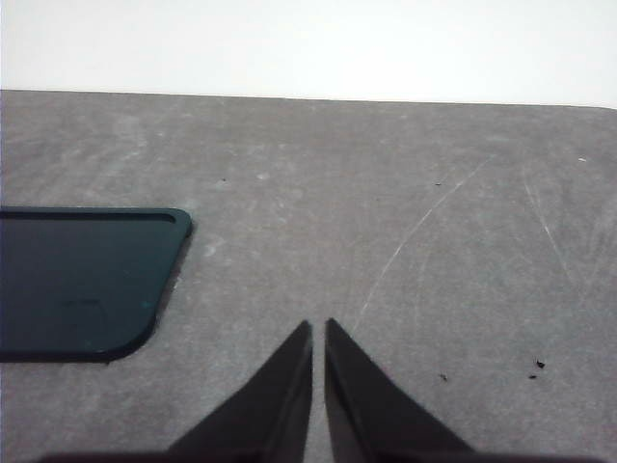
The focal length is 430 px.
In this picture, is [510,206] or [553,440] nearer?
[553,440]

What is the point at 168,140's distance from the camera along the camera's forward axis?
1.756 feet

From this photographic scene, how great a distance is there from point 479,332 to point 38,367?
10.53 inches

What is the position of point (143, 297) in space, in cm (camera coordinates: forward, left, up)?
(29.3, 11.6, -4.5)

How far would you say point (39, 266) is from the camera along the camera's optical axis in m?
0.317

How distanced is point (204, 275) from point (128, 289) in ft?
0.171

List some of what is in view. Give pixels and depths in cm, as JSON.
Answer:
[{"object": "flat black plate", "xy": [82, 280], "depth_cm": 30.7}]

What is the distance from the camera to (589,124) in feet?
2.113

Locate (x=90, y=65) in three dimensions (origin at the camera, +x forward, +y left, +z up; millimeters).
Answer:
(662, 342, 250)

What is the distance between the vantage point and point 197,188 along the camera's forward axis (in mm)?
437

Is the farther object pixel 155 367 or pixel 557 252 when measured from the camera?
pixel 557 252

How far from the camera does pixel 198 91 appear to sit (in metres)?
0.684

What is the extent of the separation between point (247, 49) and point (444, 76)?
30.3cm

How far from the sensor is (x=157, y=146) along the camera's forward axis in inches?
20.45

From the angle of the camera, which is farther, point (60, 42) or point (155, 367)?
point (60, 42)

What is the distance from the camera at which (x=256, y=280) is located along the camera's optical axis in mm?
321

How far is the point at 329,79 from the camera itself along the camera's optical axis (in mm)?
675

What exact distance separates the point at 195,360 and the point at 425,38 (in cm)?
57.6
